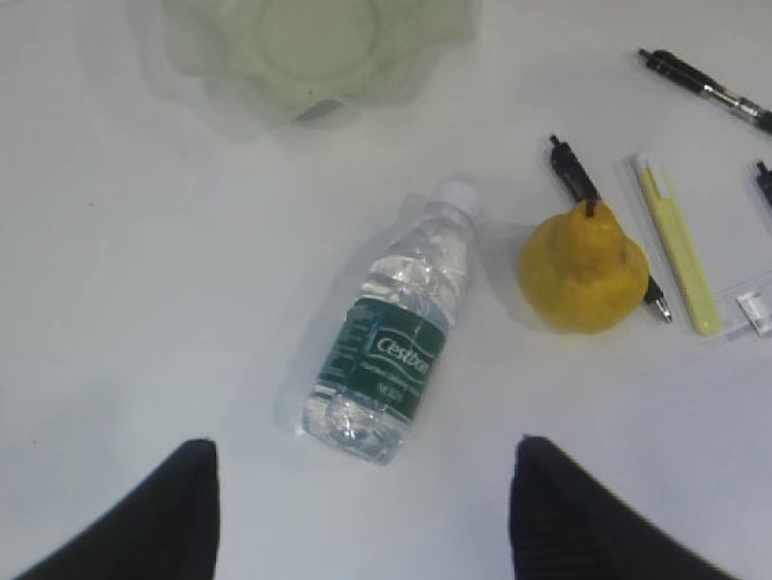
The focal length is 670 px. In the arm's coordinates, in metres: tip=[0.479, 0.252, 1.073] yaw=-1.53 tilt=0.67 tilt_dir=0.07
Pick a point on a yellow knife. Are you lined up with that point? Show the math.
Yellow knife: at (668, 214)
Where the gripper would land, going straight down: (370, 512)
Offset right in the picture ≈ 0.193 m
Offset up in the picture ≈ 0.185 m
Picture right, in the arm's axes = (cos(yaw), sin(yaw)) = (cos(-1.53), sin(-1.53)) = (0.041, -0.999)
Picture up, in the arm's axes = (-sin(yaw), cos(yaw)) = (0.999, 0.041)
Move = offset right × picture right + offset up × picture up = 0.193 × (0.041, -0.999) + 0.185 × (0.999, 0.041) = (0.193, -0.185) m
Target = tip + move = (0.479, 0.252) + (0.193, -0.185) = (0.672, 0.067) m
Length of the move = √(0.193² + (-0.185)²) = 0.267 m
Lined up (within 0.02 m)? 0.267 ≥ 0.02, so no
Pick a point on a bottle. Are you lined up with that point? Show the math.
Bottle: at (361, 405)
Where the gripper would land, going straight down: (370, 512)
Offset right in the picture ≈ -0.005 m
Offset up in the picture ≈ 0.053 m
Picture right, in the arm's axes = (cos(yaw), sin(yaw)) = (cos(-1.53), sin(-1.53)) = (0.041, -0.999)
Picture up, in the arm's axes = (-sin(yaw), cos(yaw)) = (0.999, 0.041)
Move = offset right × picture right + offset up × picture up = -0.005 × (0.041, -0.999) + 0.053 × (0.999, 0.041) = (0.053, 0.007) m
Target = tip + move = (0.479, 0.252) + (0.053, 0.007) = (0.532, 0.259) m
Length of the move = √(0.053² + 0.007²) = 0.053 m
Lined up (within 0.02 m)? 0.053 ≥ 0.02, so no
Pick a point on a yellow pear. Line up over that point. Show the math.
Yellow pear: at (585, 274)
Where the gripper would land, going straight down: (370, 512)
Offset right in the picture ≈ 0.119 m
Offset up in the picture ≈ 0.125 m
Picture right, in the arm's axes = (cos(yaw), sin(yaw)) = (cos(-1.53), sin(-1.53)) = (0.041, -0.999)
Picture up, in the arm's axes = (-sin(yaw), cos(yaw)) = (0.999, 0.041)
Move = offset right × picture right + offset up × picture up = 0.119 × (0.041, -0.999) + 0.125 × (0.999, 0.041) = (0.130, -0.114) m
Target = tip + move = (0.479, 0.252) + (0.130, -0.114) = (0.609, 0.138) m
Length of the move = √(0.130² + (-0.114)²) = 0.173 m
Lined up already (within 0.02 m)? 0.173 ≥ 0.02, so no
